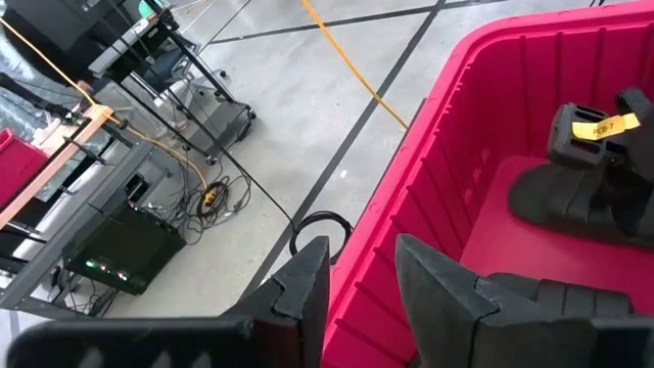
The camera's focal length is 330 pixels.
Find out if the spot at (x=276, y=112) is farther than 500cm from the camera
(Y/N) N.
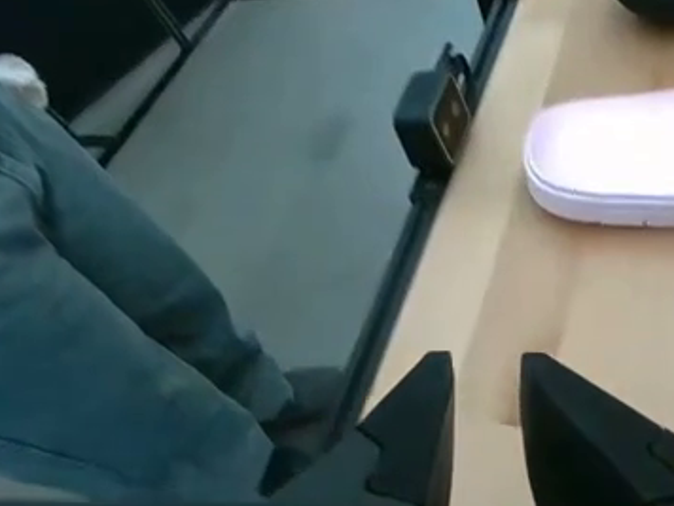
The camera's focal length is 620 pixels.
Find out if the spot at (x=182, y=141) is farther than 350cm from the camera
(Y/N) N.
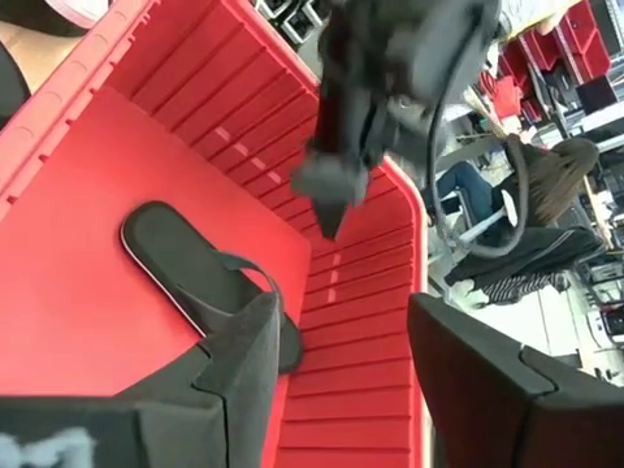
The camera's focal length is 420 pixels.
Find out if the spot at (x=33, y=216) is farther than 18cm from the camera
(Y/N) Y.
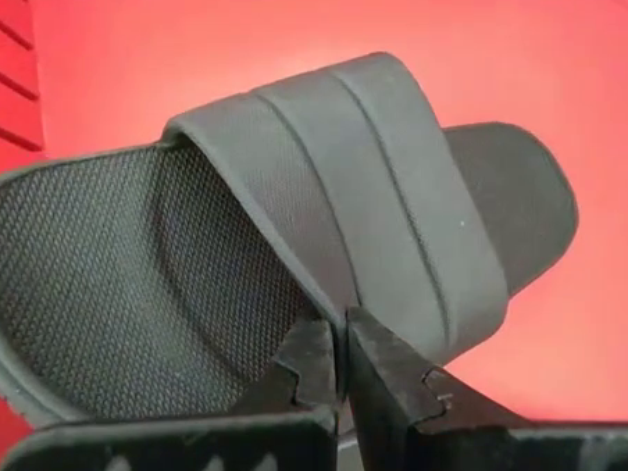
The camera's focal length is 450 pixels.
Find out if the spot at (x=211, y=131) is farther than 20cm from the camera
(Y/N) N.
